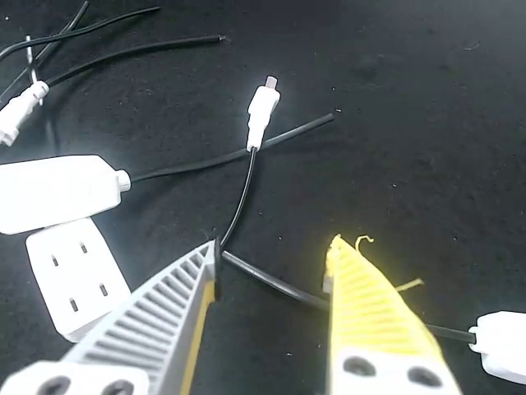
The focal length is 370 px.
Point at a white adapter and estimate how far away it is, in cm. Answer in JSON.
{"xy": [79, 277], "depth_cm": 15.5}
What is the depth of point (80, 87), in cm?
23.0
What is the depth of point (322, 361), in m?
0.17
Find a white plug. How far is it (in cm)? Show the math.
Pixel: (265, 99)
Edges: (248, 109), (270, 117)
Apparent size = sqrt((270 - 248)^2 + (117 - 109)^2) = 23 px
Actual size ≈ 1.4 cm
Depth = focal length * actual size / apparent size = 370 * 1.4 / 23 = 22.5 cm
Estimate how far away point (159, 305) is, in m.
0.10
